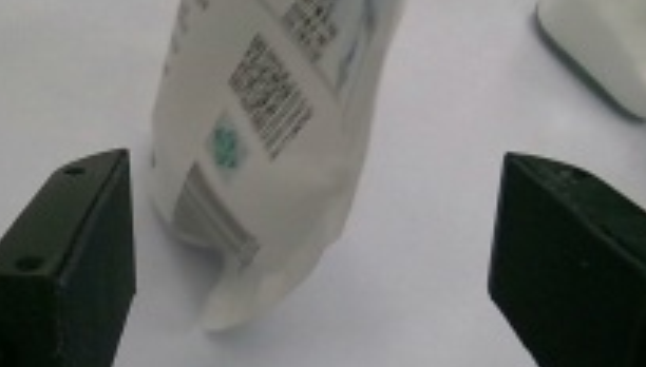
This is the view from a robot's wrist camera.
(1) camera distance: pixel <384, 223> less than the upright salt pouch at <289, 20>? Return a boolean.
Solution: false
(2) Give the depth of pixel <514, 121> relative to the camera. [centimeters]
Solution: 26.8 cm
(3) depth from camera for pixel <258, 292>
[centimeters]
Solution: 16.5 cm
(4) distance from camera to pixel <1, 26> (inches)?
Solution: 8.2 in
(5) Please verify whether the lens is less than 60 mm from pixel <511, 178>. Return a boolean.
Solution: false
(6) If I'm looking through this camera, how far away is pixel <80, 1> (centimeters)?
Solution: 22.6 cm
